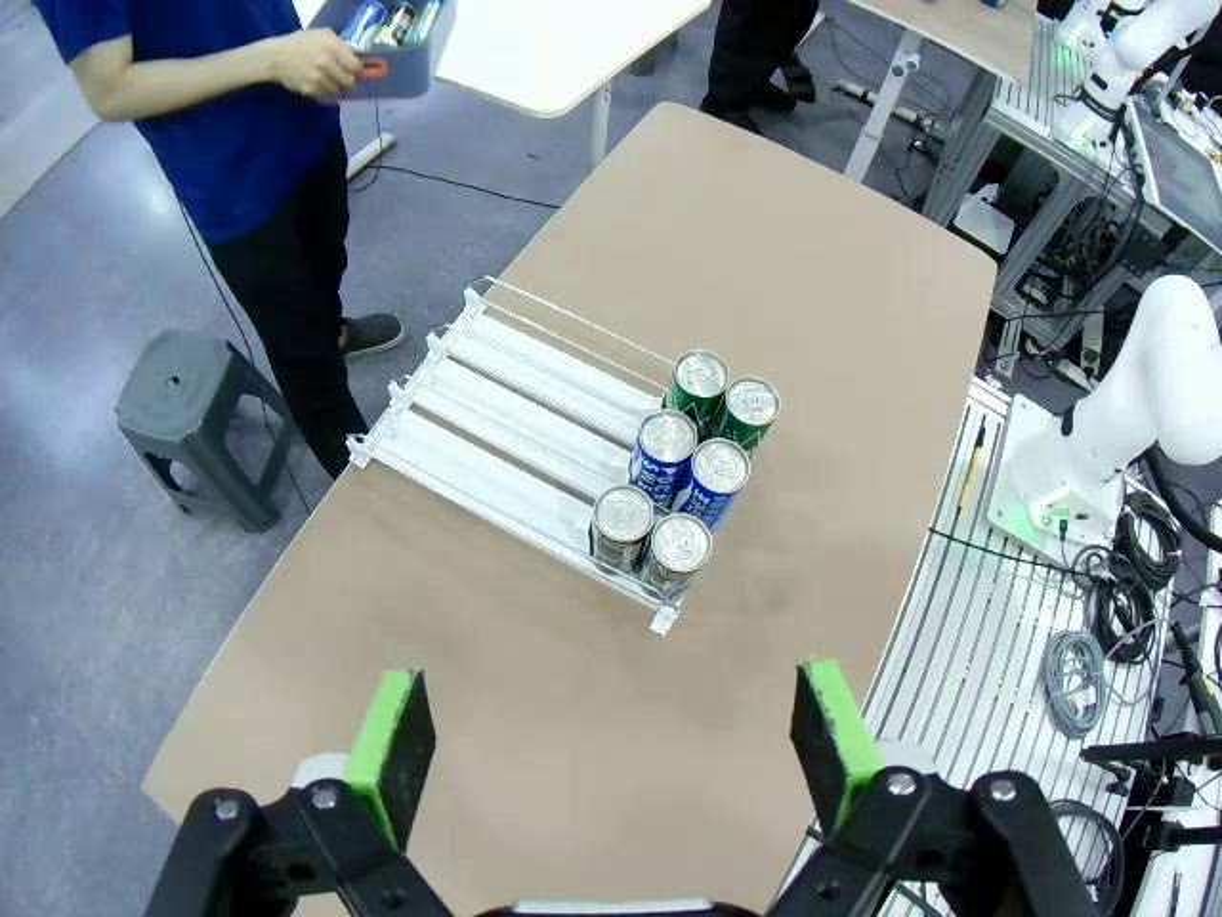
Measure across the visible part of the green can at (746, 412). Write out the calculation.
True size: about 4.7 cm
Opposite edges: (724, 401), (770, 424)
Size in pixels = sqrt((770 - 724)^2 + (424 - 401)^2) = 51 px
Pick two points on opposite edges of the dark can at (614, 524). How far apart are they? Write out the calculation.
True size: about 4.8 cm
Opposite edges: (594, 518), (648, 536)
Size in pixels = sqrt((648 - 594)^2 + (536 - 518)^2) = 57 px
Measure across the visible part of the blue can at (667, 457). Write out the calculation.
True size: about 4.4 cm
Opposite edges: (636, 445), (684, 465)
Size in pixels = sqrt((684 - 636)^2 + (465 - 445)^2) = 52 px
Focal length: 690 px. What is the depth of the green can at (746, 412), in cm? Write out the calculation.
Distance = focal length * true size / size in pixels = 690 * 4.7 / 51 = 63.6 cm
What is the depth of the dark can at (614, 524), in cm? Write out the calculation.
Distance = focal length * true size / size in pixels = 690 * 4.8 / 57 = 58.1 cm
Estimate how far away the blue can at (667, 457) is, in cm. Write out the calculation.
Distance = focal length * true size / size in pixels = 690 * 4.4 / 52 = 58.4 cm
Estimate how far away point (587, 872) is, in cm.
56.3
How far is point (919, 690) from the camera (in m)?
0.79
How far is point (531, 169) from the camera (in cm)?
215.6
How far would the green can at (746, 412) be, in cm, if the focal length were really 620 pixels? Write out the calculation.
Distance = focal length * true size / size in pixels = 620 * 4.7 / 51 = 57.1 cm
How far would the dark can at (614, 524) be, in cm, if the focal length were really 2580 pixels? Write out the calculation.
Distance = focal length * true size / size in pixels = 2580 * 4.8 / 57 = 217.3 cm
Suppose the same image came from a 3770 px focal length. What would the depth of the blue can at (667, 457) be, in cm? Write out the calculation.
Distance = focal length * true size / size in pixels = 3770 * 4.4 / 52 = 319.0 cm
